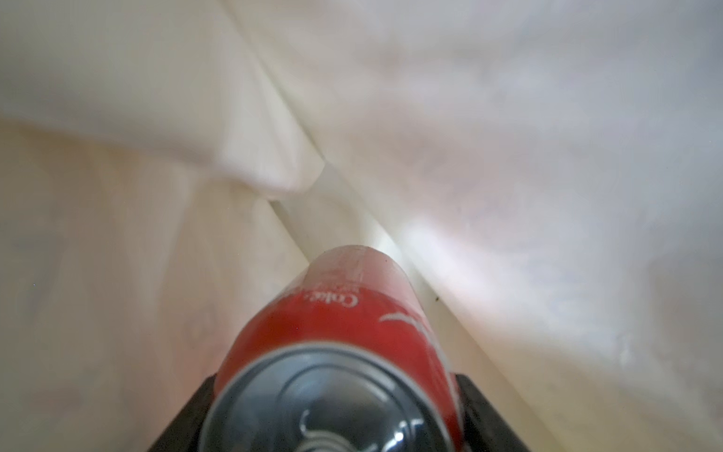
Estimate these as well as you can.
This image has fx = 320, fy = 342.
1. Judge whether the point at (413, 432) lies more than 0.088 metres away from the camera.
No.
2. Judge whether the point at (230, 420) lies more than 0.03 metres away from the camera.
Yes.
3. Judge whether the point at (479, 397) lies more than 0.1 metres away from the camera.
No.
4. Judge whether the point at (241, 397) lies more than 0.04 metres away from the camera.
Yes.
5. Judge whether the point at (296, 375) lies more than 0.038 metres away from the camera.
Yes.
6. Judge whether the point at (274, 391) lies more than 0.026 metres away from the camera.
Yes.
